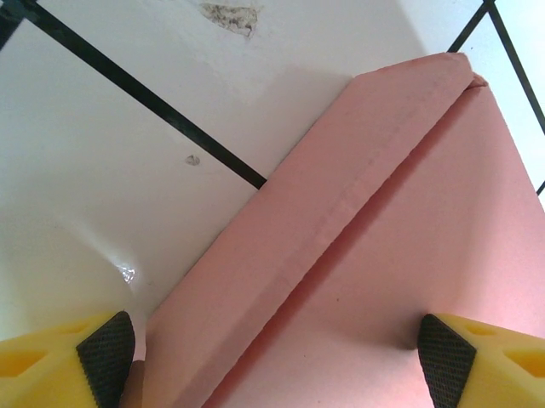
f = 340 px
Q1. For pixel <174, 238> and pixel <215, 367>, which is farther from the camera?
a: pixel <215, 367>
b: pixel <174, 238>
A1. b: pixel <174, 238>

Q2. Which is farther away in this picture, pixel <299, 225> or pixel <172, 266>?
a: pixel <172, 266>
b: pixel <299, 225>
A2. a: pixel <172, 266>

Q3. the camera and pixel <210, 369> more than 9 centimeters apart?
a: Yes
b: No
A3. b: No

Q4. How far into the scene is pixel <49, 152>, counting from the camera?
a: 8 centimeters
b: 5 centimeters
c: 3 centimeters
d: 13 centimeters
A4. a: 8 centimeters

